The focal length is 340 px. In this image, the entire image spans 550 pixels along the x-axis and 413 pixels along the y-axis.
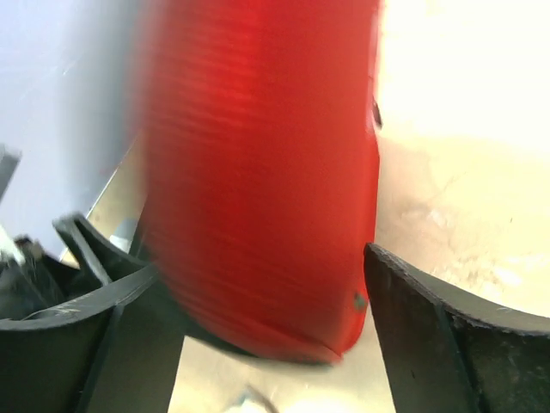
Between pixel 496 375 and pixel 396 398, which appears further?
pixel 396 398

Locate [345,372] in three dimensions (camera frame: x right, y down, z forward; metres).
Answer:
(0.056, 0.140, 0.295)

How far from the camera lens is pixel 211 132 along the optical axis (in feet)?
0.343

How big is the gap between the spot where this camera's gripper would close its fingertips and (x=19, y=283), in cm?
16.8

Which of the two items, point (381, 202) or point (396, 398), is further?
point (381, 202)

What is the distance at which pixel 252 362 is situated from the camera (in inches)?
13.12

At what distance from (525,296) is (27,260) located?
0.355m

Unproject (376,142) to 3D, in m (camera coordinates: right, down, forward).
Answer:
(0.107, -0.078, 0.380)

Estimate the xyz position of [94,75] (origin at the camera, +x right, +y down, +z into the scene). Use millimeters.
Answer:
(-308, -224, 549)

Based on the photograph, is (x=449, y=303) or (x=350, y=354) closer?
(x=449, y=303)

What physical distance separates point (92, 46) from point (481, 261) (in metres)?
0.619

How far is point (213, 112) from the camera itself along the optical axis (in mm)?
104

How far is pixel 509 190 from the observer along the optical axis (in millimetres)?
303

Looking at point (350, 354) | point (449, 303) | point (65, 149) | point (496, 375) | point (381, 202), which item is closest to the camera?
point (496, 375)

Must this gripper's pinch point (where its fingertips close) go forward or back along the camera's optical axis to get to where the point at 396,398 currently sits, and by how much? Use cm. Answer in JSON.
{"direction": "back", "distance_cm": 3.9}

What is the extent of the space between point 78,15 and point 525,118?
61.4 centimetres

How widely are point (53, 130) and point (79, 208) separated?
0.135 m

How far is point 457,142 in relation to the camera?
1.119 feet

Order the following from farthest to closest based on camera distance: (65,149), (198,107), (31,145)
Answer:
(65,149), (31,145), (198,107)

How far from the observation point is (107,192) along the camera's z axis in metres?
0.545

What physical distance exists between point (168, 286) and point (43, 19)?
1.843 ft

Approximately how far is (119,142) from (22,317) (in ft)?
1.559

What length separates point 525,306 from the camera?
263 mm

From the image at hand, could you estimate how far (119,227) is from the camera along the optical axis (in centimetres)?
42.5

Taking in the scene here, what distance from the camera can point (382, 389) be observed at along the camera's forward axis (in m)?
0.278

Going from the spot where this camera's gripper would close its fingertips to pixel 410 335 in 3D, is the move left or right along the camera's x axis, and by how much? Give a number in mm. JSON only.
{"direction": "right", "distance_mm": 39}

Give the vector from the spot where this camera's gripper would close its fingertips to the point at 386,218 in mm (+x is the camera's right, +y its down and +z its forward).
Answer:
(106, -12, 189)
